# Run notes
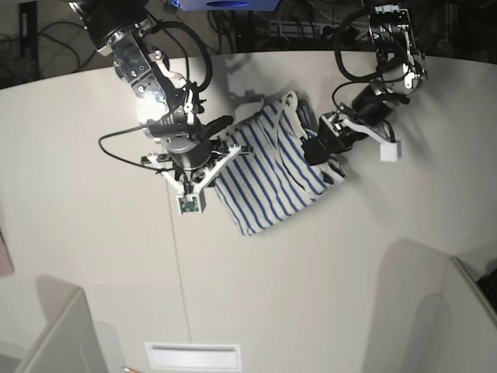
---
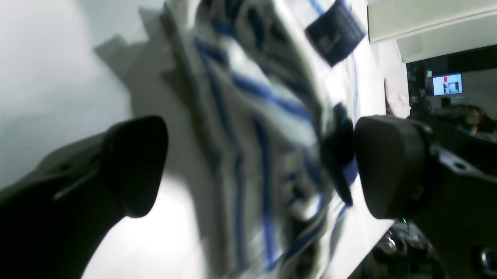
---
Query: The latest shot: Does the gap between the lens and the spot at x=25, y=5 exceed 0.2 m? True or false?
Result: False.
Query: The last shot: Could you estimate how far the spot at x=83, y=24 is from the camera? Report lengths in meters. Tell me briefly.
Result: 0.106 m from the camera.
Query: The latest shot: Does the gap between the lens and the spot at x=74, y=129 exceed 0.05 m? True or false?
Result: True.
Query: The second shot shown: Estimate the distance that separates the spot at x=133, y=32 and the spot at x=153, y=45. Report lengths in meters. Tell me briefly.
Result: Looks like 0.011 m.
